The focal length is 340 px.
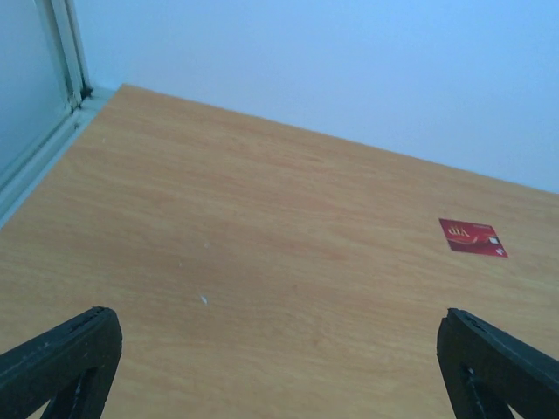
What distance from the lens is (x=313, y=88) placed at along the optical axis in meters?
0.49

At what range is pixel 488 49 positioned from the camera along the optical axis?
0.42m

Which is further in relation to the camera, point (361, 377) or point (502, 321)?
point (502, 321)

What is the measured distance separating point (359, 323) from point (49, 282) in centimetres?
28.7

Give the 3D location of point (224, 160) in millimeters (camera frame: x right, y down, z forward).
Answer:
(-68, -61, 445)

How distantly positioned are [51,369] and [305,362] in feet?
0.86

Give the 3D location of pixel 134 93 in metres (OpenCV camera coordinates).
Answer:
(-0.208, -0.166, 0.498)

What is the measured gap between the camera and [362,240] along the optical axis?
407 millimetres

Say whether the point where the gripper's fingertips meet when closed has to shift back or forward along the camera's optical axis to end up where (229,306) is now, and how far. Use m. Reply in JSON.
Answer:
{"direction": "forward", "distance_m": 0.222}

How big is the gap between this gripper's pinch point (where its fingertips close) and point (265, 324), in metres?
0.23

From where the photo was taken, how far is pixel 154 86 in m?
0.51

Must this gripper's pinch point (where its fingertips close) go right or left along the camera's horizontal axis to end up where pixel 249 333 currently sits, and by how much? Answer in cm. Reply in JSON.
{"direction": "left", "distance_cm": 2.5}

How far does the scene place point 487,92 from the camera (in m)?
0.46

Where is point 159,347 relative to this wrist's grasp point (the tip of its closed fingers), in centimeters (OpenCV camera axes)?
(-9.8, 8.3, 18.6)

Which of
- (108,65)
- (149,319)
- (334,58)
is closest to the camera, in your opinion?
(149,319)

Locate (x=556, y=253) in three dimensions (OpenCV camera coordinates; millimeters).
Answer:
(388, 65, 469)

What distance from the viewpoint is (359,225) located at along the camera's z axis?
1.382 ft

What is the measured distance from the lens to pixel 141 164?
16.10 inches

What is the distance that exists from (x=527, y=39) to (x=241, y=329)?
1.532 ft

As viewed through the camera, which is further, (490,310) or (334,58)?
(334,58)

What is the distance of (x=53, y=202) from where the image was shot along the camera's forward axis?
1.144 ft

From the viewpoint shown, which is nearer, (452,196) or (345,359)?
(345,359)

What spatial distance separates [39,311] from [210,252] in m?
0.15

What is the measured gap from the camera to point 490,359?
7.1 cm

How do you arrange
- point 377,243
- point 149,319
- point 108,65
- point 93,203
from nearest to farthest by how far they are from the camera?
point 149,319 < point 93,203 < point 377,243 < point 108,65

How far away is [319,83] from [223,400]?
403mm

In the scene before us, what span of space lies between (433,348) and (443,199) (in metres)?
0.23
